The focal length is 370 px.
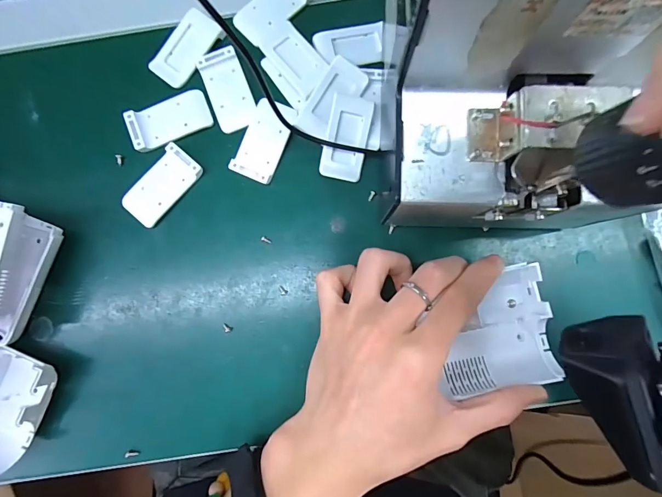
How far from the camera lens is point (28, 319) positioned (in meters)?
0.244

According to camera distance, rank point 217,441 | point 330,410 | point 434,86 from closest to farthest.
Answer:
point 434,86 < point 330,410 < point 217,441

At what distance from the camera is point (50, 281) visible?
9.96 inches

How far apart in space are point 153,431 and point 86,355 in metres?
0.069

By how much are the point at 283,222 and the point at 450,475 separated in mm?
304

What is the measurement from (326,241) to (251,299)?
64 mm

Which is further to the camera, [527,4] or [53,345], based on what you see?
[53,345]

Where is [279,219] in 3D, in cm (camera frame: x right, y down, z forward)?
(-3.5, -2.0, 25.5)

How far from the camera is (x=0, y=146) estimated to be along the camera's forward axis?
269 mm

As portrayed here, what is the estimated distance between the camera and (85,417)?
0.811 ft

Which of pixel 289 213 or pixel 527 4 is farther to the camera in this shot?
pixel 289 213

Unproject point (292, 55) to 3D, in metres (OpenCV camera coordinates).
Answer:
(-0.027, -0.133, 0.258)

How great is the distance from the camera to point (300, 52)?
25.8 centimetres

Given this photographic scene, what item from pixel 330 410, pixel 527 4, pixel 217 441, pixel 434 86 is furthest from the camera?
pixel 217 441

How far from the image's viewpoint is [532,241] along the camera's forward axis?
0.246 meters

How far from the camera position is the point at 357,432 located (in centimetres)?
18.8

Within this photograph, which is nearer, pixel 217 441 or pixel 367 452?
pixel 367 452

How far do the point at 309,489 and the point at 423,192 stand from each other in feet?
0.528

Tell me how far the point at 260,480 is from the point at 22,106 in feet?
0.983

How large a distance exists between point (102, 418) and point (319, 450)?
153 mm

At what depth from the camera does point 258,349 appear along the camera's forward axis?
24.7 cm

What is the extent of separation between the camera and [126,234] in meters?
0.255

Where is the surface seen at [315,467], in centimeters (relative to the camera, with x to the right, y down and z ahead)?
(-0.8, 11.4, 19.5)
